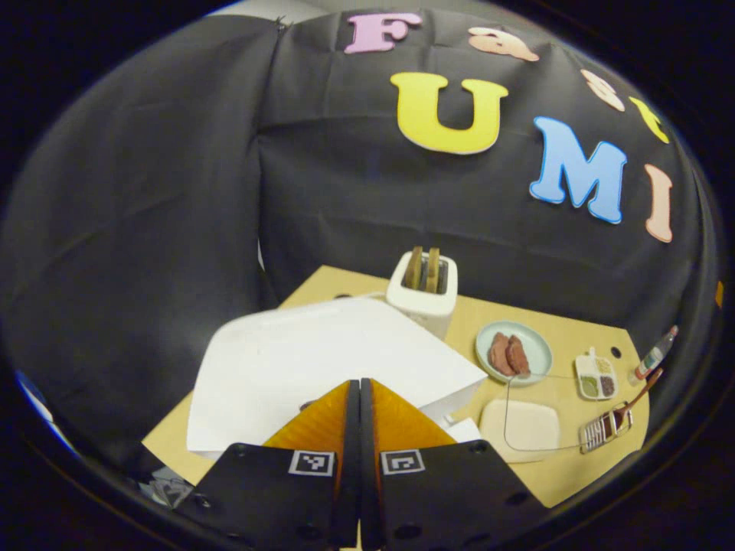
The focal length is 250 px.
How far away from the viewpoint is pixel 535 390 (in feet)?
1.278

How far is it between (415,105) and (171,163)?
0.757 m

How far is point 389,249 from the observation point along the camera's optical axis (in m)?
0.827

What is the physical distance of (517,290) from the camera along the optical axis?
73.4 centimetres

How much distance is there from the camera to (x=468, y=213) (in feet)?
2.227

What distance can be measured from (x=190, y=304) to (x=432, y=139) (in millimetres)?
997

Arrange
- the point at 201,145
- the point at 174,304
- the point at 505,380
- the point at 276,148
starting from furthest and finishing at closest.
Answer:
1. the point at 276,148
2. the point at 174,304
3. the point at 201,145
4. the point at 505,380

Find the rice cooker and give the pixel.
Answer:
(325,367)

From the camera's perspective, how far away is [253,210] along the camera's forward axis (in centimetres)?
84.3

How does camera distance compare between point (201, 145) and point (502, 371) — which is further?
point (201, 145)

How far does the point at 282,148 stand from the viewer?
741mm

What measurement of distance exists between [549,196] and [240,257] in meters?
1.101

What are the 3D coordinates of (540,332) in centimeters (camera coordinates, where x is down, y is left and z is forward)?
(19.5, -53.3, 59.7)

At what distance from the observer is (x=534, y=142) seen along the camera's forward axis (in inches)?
19.40

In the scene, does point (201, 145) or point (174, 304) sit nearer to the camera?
point (201, 145)

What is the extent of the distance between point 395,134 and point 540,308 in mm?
833

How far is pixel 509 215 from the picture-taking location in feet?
2.083

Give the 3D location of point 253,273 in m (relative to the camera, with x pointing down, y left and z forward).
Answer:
(-0.010, 0.471, 0.938)
